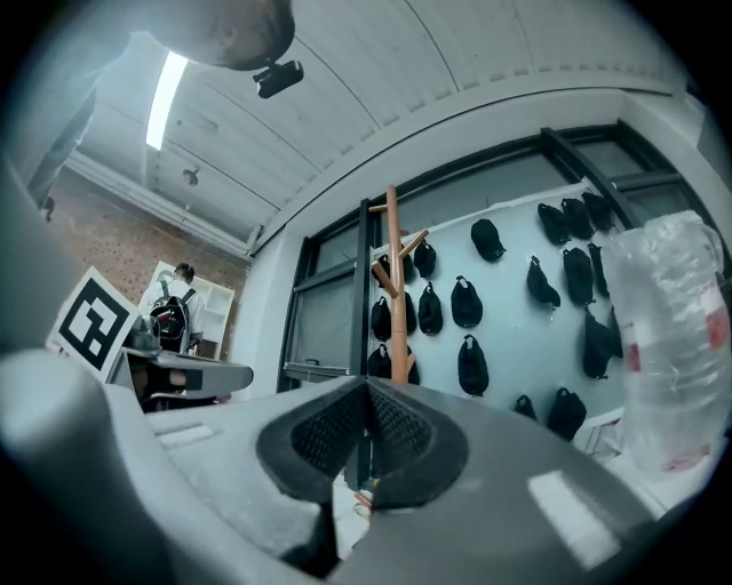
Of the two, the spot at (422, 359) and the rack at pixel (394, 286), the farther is the spot at (422, 359).
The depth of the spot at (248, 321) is 1.64 m.
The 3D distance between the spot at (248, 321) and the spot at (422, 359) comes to 1.74 m.
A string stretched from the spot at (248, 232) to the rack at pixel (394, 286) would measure 2.80 m.
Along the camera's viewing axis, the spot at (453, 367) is 0.75 m out.
